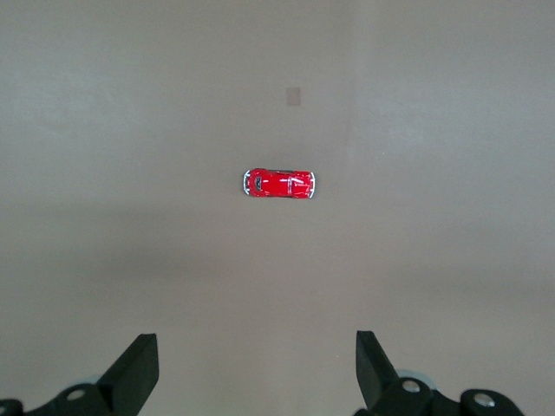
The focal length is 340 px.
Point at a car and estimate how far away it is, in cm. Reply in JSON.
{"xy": [261, 182], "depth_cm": 54.2}
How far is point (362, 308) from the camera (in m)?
0.617
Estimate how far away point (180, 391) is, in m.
0.633
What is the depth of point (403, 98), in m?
0.554
